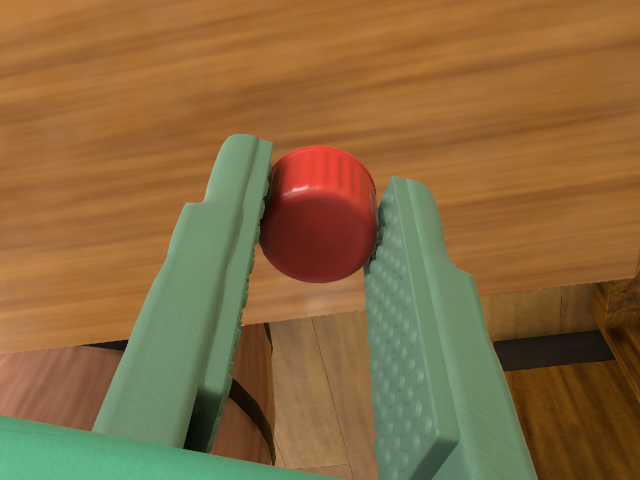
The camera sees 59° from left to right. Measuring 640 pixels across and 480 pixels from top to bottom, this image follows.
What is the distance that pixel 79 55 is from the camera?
281 millimetres

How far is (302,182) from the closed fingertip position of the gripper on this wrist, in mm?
30

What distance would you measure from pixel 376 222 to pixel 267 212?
0.024 metres

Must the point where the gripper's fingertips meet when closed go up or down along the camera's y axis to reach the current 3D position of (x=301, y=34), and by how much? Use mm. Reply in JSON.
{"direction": "up", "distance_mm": 81}

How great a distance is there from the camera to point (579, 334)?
1393 millimetres

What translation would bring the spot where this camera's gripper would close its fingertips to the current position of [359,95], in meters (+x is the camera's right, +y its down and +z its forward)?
(0.020, -0.056, 0.144)

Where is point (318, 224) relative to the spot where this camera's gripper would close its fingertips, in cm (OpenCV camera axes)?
(-0.1, 1.5, -2.5)

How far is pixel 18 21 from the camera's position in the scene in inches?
10.71

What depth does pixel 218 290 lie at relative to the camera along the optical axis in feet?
0.267

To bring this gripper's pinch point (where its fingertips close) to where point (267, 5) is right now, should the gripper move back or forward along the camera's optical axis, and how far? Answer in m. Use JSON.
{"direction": "forward", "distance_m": 0.120}

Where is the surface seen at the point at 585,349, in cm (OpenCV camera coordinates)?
(63.8, 26.3, 135.2)

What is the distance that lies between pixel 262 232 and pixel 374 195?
1.06 inches

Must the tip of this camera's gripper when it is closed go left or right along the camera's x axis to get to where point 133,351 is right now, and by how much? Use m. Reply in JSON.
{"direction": "left", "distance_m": 0.023}

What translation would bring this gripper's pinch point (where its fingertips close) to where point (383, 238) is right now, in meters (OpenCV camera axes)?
(0.013, 0.018, -0.025)

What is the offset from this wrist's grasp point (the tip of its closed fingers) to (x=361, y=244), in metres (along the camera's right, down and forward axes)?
(0.009, 0.019, -0.023)

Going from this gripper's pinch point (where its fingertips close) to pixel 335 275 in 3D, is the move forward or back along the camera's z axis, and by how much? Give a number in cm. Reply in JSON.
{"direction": "back", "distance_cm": 1.8}

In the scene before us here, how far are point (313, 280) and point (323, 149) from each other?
30mm

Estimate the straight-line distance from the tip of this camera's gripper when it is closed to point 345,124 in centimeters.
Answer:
16.0

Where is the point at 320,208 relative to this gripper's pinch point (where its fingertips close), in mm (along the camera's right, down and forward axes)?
(0, 12, -28)

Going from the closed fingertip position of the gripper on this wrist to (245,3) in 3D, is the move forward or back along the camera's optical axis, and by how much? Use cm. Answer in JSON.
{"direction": "forward", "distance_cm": 12.0}
